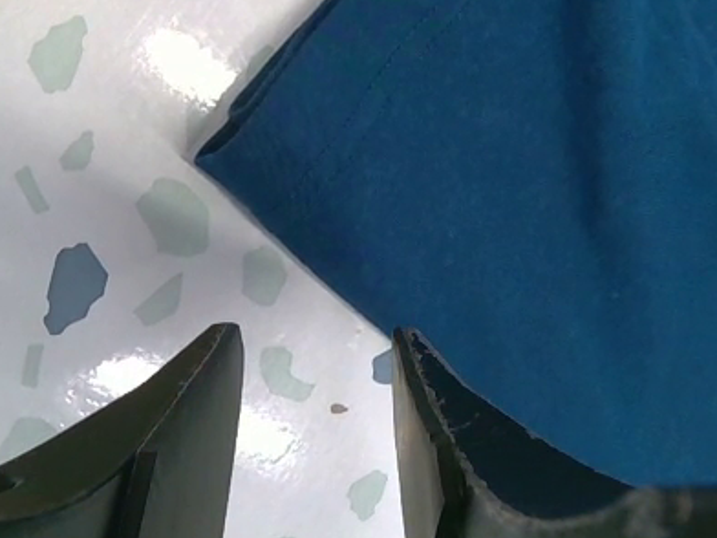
### Less than 300 mm from the camera: is that where the point at [253, 352] is? (yes/no)
Yes

### Tell me which of the point at [335, 119] and the point at [6, 35] sits nearer to the lens.
point at [6, 35]

### depth from camera for the point at [174, 213]
Measure in mm.
167

### Can you tell how far the point at [249, 121] is from the camera (mm)?
165

### Tell me which of the point at [487, 108] and the point at [613, 277] sits nearer to the lens.
point at [487, 108]

